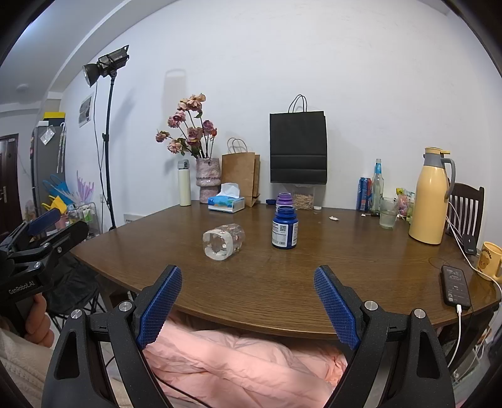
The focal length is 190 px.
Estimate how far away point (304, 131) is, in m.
0.745
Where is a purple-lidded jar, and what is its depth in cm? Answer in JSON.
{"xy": [285, 199], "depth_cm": 65.8}
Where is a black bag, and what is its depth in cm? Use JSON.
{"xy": [298, 142], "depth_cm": 76.6}
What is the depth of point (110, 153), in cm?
130.0
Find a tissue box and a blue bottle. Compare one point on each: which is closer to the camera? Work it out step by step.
Tissue box: pixel (220, 203), depth ~ 81.1 cm
Blue bottle: pixel (285, 224), depth ~ 44.5 cm
Compare the depths: 44.5 < 81.1
Closer: blue bottle
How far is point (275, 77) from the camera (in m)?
0.824
